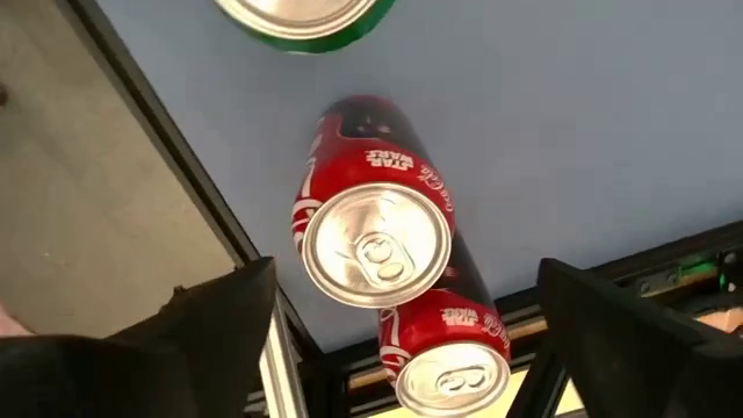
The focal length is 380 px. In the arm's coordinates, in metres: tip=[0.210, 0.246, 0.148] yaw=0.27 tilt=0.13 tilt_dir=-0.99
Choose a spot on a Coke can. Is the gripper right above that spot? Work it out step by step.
Coke can: pixel (445, 344)
Going straight down, the gripper lands at: (403, 229)
Gap right in the image ≈ 0.020 m
Gap up in the image ≈ -0.058 m
Image right, in the arm's axes = (cos(yaw), sin(yaw)) = (cos(0.27), sin(0.27)) = (0.964, 0.267)
Image up, in the arm's axes = (-sin(yaw), cos(yaw)) = (-0.267, 0.964)
Move = gap right · image right + gap up · image up = 0.020 · (0.964, 0.267) + (-0.058) · (-0.267, 0.964) = (0.035, -0.051) m
Goal = tip + move = (0.210, 0.246) + (0.035, -0.051) = (0.245, 0.195) m
Length of the move = √(0.035² + (-0.051)²) = 0.062 m
Lined up (within 0.02 m)? 0.062 ≥ 0.02, so no
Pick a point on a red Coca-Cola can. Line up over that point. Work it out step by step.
Red Coca-Cola can: pixel (373, 213)
Going straight down, the gripper lands at: (403, 229)
Gap right in the image ≈ -0.011 m
Gap up in the image ≈ 0.006 m
Image right, in the arm's axes = (cos(yaw), sin(yaw)) = (cos(0.27), sin(0.27)) = (0.964, 0.267)
Image up, in the arm's axes = (-sin(yaw), cos(yaw)) = (-0.267, 0.964)
Move = gap right · image right + gap up · image up = -0.011 · (0.964, 0.267) + 0.006 · (-0.267, 0.964) = (-0.012, 0.003) m
Goal = tip + move = (0.210, 0.246) + (-0.012, 0.003) = (0.198, 0.249) m
Length of the move = √((-0.012)² + 0.003²) = 0.012 m
Already lined up (within 0.02 m)? 0.012 < 0.02, so yes
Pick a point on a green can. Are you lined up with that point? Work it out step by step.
Green can: pixel (305, 27)
Going straight down, the gripper lands at: (403, 229)
Gap right in the image ≈ -0.029 m
Gap up in the image ≈ 0.064 m
Image right, in the arm's axes = (cos(yaw), sin(yaw)) = (cos(0.27), sin(0.27)) = (0.964, 0.267)
Image up, in the arm's axes = (-sin(yaw), cos(yaw)) = (-0.267, 0.964)
Move = gap right · image right + gap up · image up = -0.029 · (0.964, 0.267) + 0.064 · (-0.267, 0.964) = (-0.045, 0.054) m
Goal = tip + move = (0.210, 0.246) + (-0.045, 0.054) = (0.165, 0.300) m
Length of the move = √((-0.045)² + 0.054²) = 0.070 m
Lined up (within 0.02 m)? 0.070 ≥ 0.02, so no
